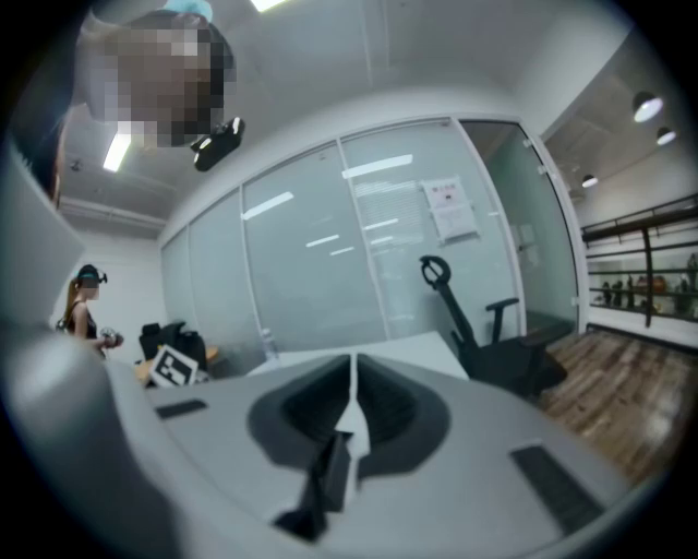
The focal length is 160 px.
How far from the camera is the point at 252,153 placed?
4.663 ft

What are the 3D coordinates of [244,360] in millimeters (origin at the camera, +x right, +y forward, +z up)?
(-1109, 1389, -863)

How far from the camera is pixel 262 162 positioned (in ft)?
4.548

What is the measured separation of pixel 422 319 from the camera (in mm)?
1103

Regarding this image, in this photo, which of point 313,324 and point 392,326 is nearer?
point 392,326

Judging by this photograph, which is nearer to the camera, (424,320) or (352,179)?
(424,320)

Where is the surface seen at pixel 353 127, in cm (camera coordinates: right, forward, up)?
(0.2, 120.7, 137.2)

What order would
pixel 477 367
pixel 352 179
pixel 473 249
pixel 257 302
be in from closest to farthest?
pixel 477 367, pixel 473 249, pixel 352 179, pixel 257 302

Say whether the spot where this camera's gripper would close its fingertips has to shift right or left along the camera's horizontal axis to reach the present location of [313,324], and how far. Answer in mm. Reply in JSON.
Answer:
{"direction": "left", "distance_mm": 308}

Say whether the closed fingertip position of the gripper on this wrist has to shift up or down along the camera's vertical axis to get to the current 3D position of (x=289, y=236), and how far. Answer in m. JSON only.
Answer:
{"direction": "up", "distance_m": 0.384}

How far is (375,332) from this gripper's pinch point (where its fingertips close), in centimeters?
111.7

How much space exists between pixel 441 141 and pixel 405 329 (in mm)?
1580

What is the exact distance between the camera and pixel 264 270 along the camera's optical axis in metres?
1.339

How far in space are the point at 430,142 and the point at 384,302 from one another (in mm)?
1391

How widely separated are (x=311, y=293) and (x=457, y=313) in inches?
39.01

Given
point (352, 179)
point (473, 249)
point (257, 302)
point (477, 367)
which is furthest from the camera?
point (257, 302)

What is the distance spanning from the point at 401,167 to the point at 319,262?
3.275 feet

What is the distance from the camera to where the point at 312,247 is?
125.3 cm

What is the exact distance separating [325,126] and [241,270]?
1.618 metres

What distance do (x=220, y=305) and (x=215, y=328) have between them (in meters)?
0.310

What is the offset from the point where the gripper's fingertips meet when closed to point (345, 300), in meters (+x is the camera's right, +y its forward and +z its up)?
(-0.055, 1.091, -0.128)

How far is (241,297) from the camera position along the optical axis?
1.390 meters

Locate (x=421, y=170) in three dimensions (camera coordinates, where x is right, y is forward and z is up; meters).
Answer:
(0.531, 1.106, 0.825)

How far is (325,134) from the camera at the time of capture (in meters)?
1.257

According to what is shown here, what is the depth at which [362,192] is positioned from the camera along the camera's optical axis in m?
1.189

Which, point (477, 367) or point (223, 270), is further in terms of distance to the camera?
point (223, 270)

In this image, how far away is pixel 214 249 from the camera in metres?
1.490
